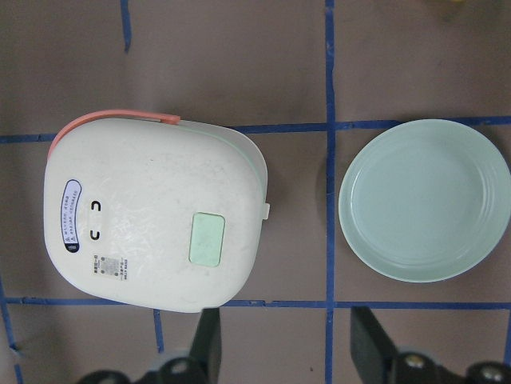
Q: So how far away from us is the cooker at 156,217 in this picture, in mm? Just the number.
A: 298
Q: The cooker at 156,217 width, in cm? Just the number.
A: 19
